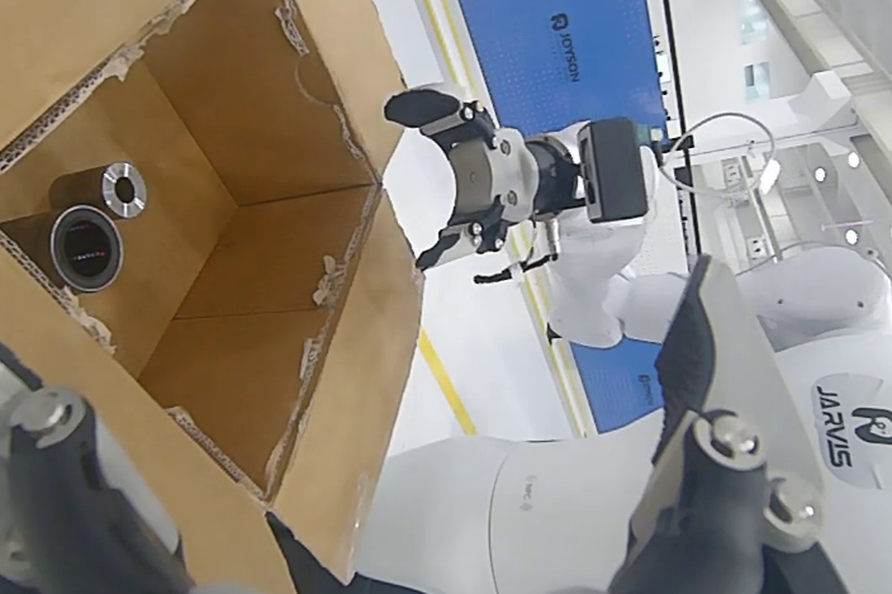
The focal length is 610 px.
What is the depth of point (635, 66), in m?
2.975
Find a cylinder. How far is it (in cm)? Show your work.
Position in the image: (75, 246)
Endpoints: (45, 213), (112, 283)
Size in pixels = √((112 - 45)² + (283 - 213)²) = 97 px
Physical size ≈ 5.3 cm
Depth = focal length · physical size / size in pixels = 610 · 5.3 / 97 = 33.3 cm
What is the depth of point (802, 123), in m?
5.874
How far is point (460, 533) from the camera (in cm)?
60.0
